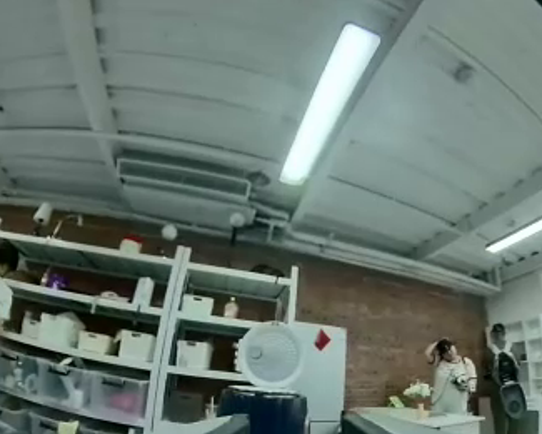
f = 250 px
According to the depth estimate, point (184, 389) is 6.1 ft from the camera.
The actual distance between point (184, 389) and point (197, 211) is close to 5.7 ft.
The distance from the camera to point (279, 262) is 9.3 ft.
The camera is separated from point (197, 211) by 8.3 ft.
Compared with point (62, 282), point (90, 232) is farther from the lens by 2.4 ft.
